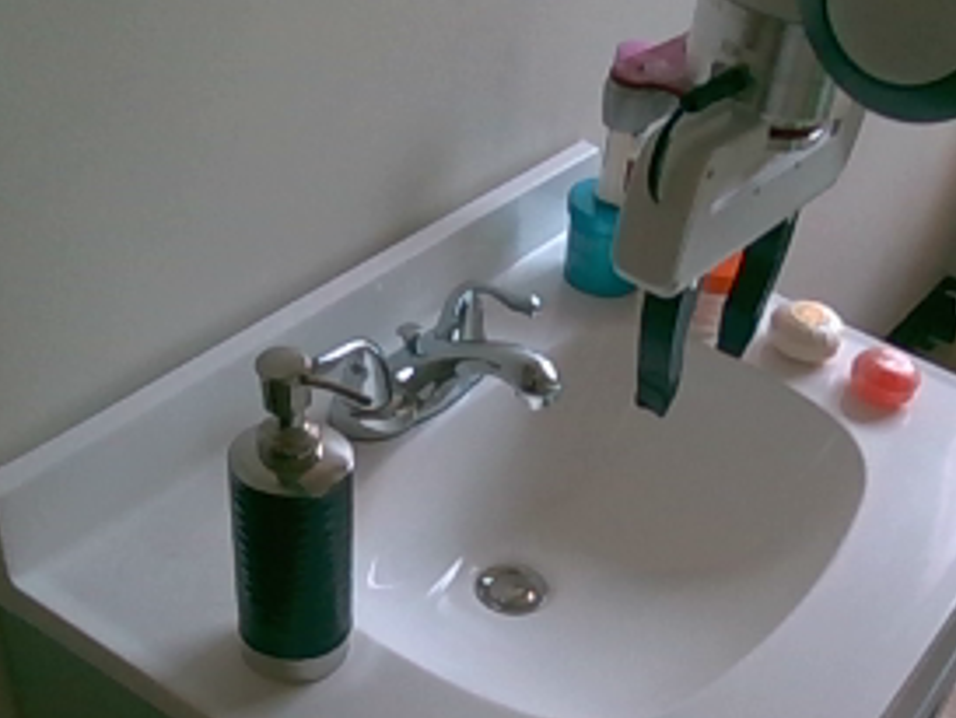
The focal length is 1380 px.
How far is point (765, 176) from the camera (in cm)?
69.8
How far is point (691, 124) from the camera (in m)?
0.63
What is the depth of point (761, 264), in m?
0.79
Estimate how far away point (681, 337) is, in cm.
72.9
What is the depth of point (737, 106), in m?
0.66
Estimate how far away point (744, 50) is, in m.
0.64
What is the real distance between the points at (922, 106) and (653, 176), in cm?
13.7
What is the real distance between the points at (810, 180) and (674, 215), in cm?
14.5
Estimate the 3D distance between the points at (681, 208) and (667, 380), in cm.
12.8
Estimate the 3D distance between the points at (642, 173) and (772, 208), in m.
0.11
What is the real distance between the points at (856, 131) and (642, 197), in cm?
18.4
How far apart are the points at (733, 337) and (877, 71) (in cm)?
29.9
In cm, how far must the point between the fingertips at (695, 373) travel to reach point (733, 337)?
4.1
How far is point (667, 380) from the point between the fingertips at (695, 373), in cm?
5.7
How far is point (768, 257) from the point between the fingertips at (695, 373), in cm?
7.7
